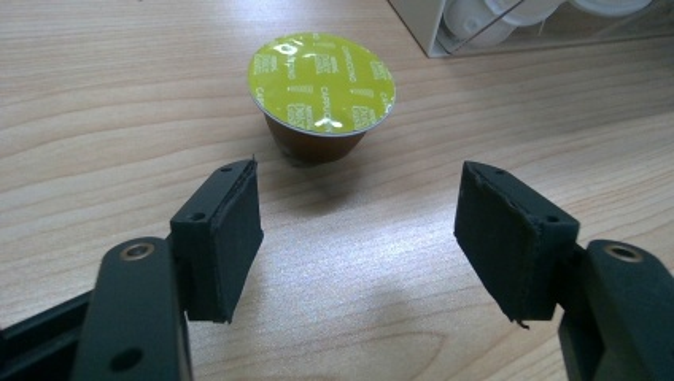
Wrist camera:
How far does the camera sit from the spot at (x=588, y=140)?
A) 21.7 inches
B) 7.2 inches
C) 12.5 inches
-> B
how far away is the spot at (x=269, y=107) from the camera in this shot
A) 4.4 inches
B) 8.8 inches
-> A
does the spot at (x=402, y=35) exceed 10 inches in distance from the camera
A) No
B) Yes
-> A
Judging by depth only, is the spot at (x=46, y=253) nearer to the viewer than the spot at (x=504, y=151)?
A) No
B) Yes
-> B
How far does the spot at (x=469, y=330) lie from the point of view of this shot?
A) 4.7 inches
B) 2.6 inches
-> A
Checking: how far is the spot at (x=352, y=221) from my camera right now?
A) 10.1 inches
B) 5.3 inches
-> B
